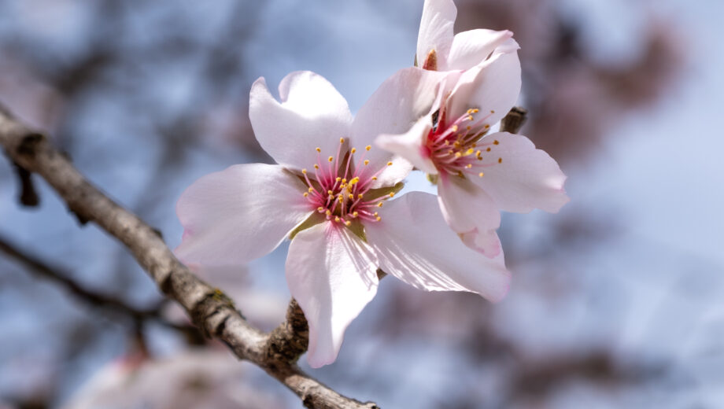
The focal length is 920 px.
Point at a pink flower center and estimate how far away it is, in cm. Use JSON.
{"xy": [345, 186], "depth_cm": 12.6}
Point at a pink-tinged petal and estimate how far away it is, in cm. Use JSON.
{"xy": [330, 284], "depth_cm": 11.8}
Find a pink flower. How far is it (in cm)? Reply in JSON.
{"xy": [332, 204], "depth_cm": 12.7}
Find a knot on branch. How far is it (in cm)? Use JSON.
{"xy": [289, 337], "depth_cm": 12.4}
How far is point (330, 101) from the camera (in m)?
0.125
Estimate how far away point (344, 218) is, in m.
0.126
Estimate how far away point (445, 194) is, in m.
0.113
